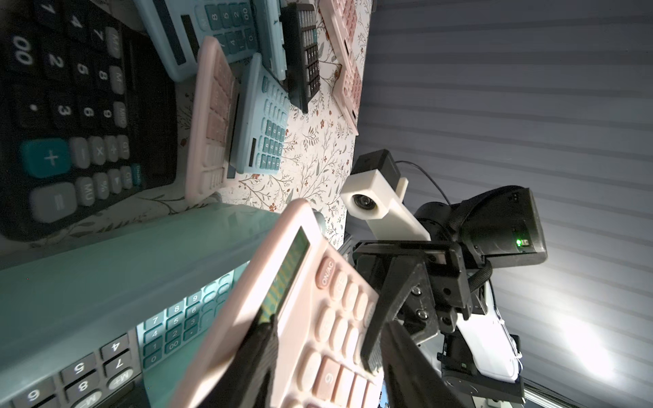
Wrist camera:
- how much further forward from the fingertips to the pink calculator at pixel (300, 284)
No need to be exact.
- ~2 centimeters
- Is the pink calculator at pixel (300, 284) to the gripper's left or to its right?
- Left
